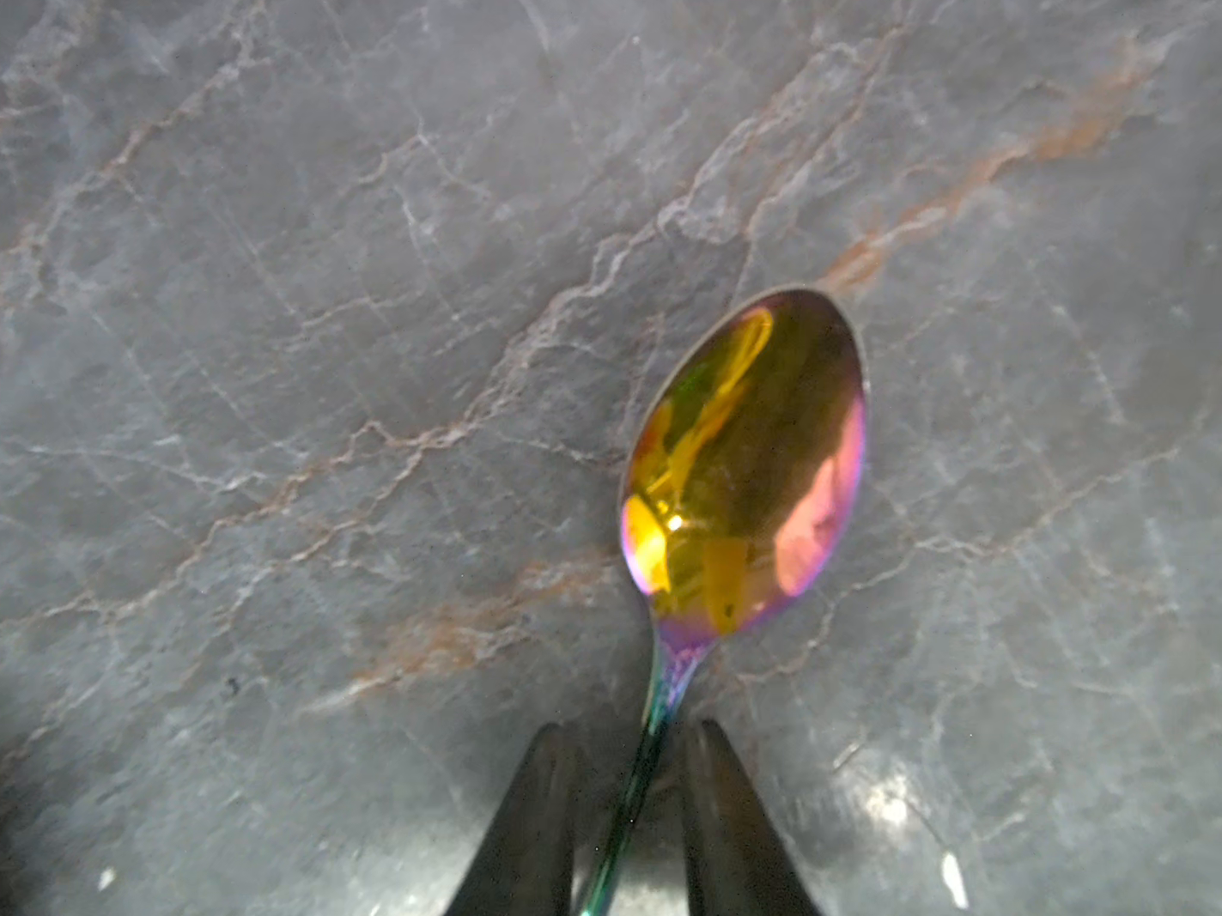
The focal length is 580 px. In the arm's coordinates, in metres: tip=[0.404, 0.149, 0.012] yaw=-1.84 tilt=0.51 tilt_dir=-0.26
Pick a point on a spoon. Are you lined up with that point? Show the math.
Spoon: at (741, 476)
Spot straight below the gripper: (635, 741)
Gap right in the image ~ 0.015 m
Gap up in the image ~ 0.044 m
Image right, in the arm's axes = (cos(yaw), sin(yaw)) = (cos(-1.84), sin(-1.84)) = (-0.266, -0.964)
Image up, in the arm's axes = (-sin(yaw), cos(yaw)) = (0.964, -0.266)
Move = gap right * image right + gap up * image up = 0.015 * (-0.266, -0.964) + 0.044 * (0.964, -0.266) = (0.038, -0.026) m
New position = tip + move = (0.404, 0.149) + (0.038, -0.026) = (0.442, 0.123) m
Distance to move = sqrt(0.038**2 + (-0.026)**2) = 0.046 m
Lined up (within 0.02 m)? 0.046 >= 0.02, so no
